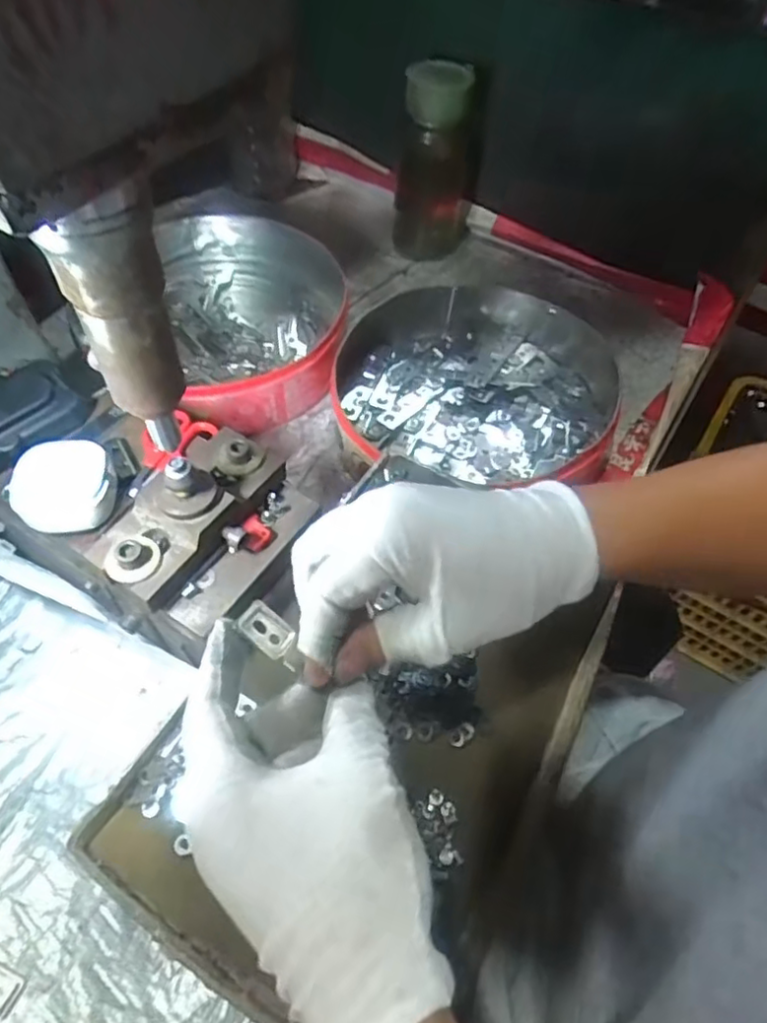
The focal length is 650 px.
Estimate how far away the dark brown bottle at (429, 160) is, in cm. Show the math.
Endpoints: (441, 59), (428, 260)
True size ≈ 21.7 cm
Size in pixels = √((441 − 428)² + (260 − 59)²) = 201 px
Depth = focal length × true size / size in pixels = 650 × 21.7 / 201 = 70.2 cm
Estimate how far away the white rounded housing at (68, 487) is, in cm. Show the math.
Endpoints: (6, 488), (118, 488)
True size ≈ 6.7 cm
Size in pixels = 118 − 6 = 112 px
Depth = focal length × true size / size in pixels = 650 × 6.7 / 112 = 38.9 cm
